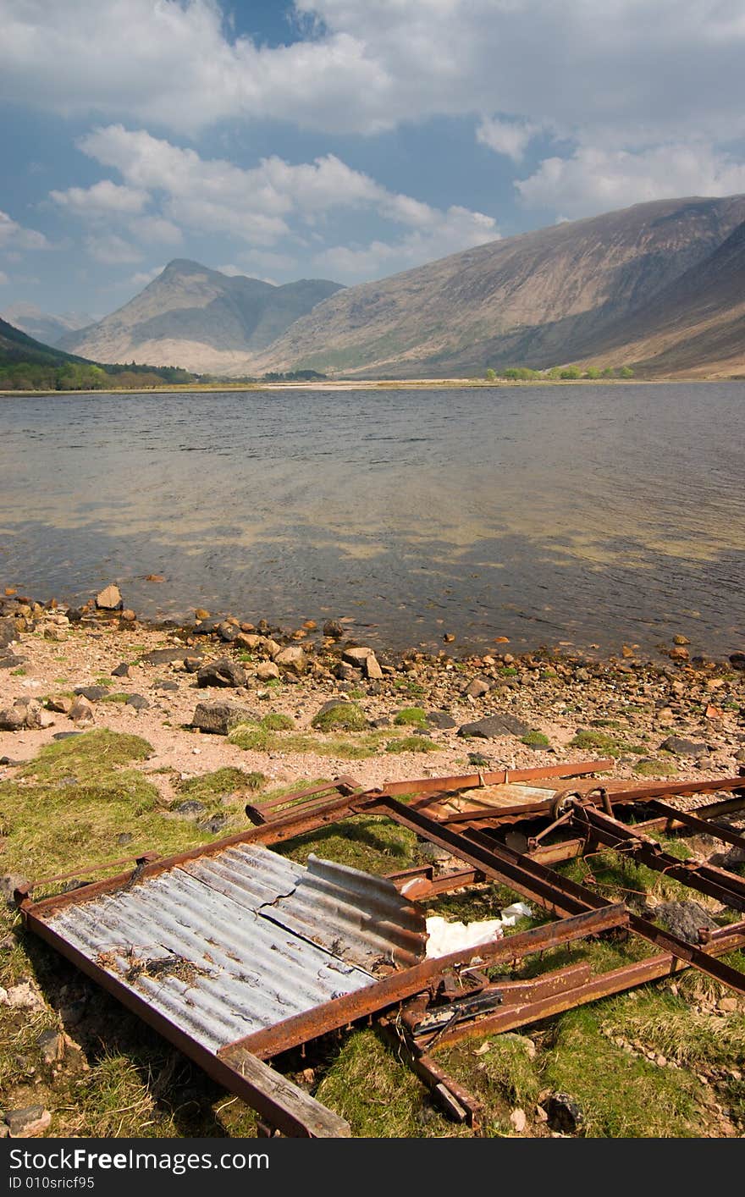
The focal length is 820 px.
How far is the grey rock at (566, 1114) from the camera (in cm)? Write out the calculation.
Endpoints: (563, 1094), (563, 1134)
Actual span: about 28.4 cm
Span in pixels = 1134 - 1094 = 40 px
Distance from the camera = focal length * actual span / span in pixels = 820 * 28.4 / 40 = 582.2 cm
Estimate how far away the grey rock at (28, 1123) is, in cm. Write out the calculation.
Endpoints: (2, 1121), (51, 1121)
Actual span: about 34.3 cm
Span in pixels = 51 - 2 = 49 px
Distance from the camera = focal length * actual span / span in pixels = 820 * 34.3 / 49 = 574.0 cm
